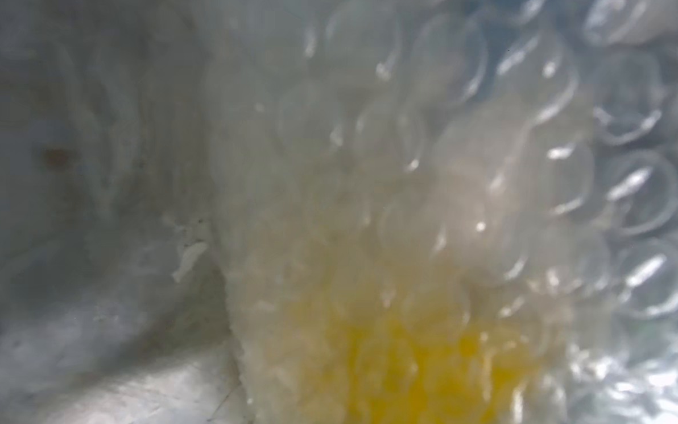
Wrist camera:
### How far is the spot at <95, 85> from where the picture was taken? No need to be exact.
4 in

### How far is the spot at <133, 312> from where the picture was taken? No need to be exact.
4 in

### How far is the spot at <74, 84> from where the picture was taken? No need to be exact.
3 in

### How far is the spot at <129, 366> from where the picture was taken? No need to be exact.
4 in

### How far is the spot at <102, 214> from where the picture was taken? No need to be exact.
4 in

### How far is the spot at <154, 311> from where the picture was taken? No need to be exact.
4 in

